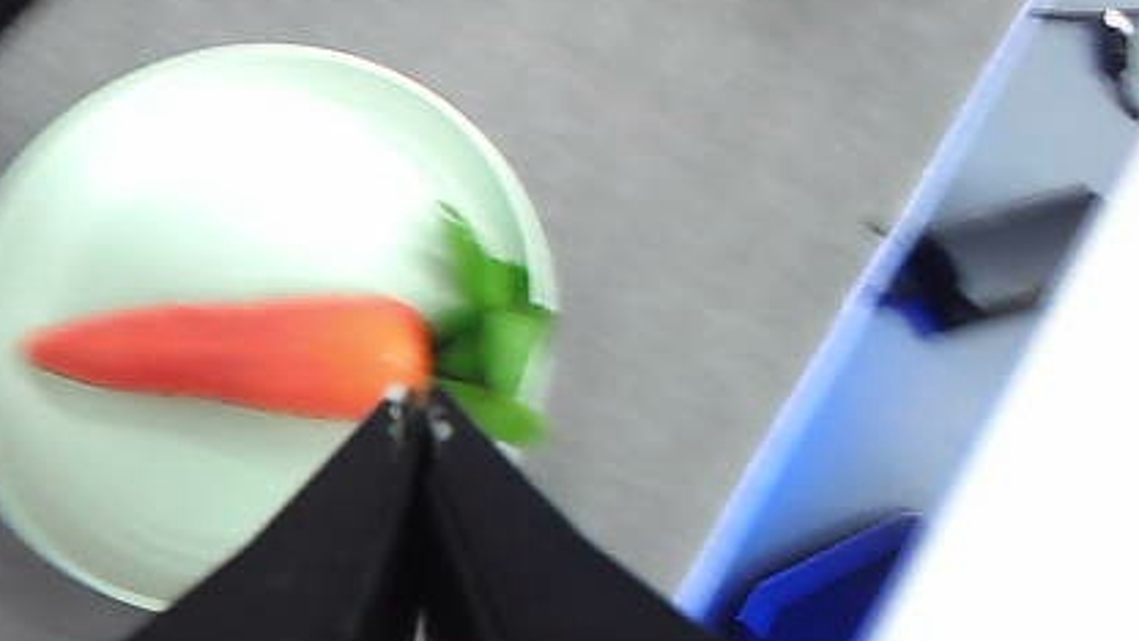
<question>Ignore everything else; how wide is the carrot near (321, 357)?
A. 3.2 centimetres
B. 1.8 centimetres
C. 5.6 centimetres</question>
<answer>A</answer>
<question>How long is the carrot near (321, 357), as best you can tell?
A. 13.8 centimetres
B. 5.7 centimetres
C. 8.9 centimetres
D. 21.5 centimetres</question>
<answer>A</answer>
